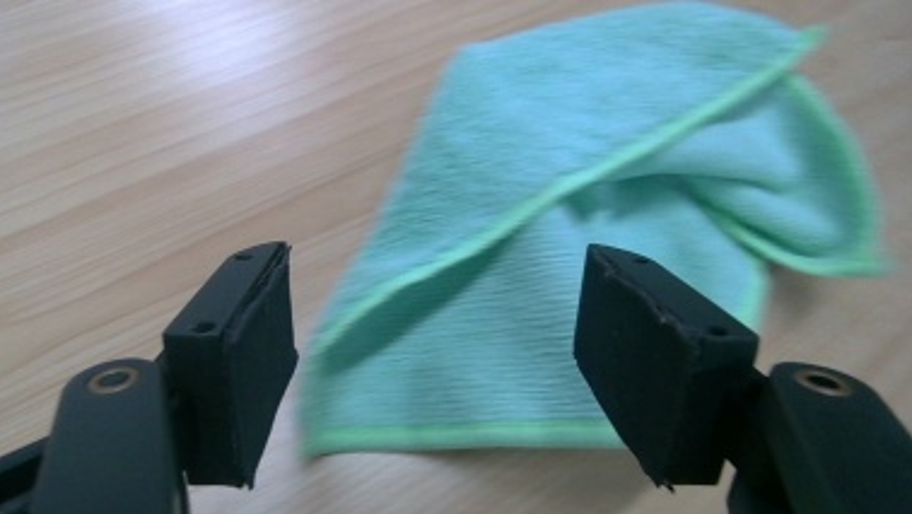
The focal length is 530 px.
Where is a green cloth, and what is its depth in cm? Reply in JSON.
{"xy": [565, 290], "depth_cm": 14.4}
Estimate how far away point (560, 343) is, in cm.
13.8
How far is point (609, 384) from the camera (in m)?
0.094
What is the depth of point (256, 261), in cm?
10.0
